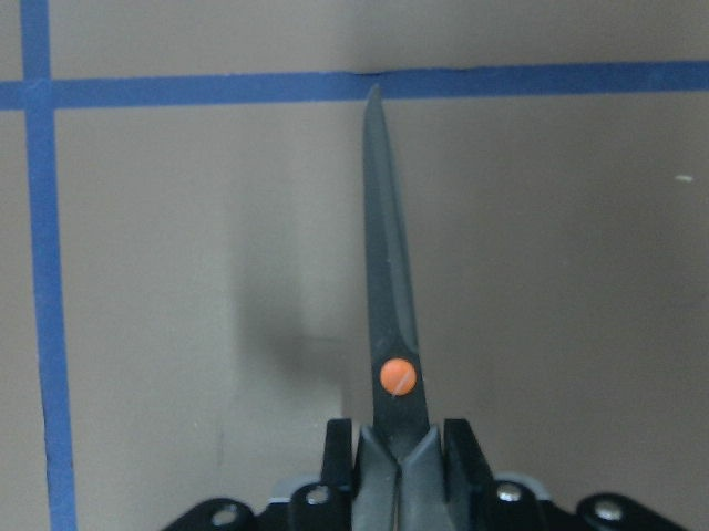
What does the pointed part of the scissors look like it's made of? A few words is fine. Dark grey metal
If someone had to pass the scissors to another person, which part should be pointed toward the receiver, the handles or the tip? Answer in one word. Handles
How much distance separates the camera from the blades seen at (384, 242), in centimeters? 16.3
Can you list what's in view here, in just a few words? Scissors, gripper fingers, blue tape, greyish surface
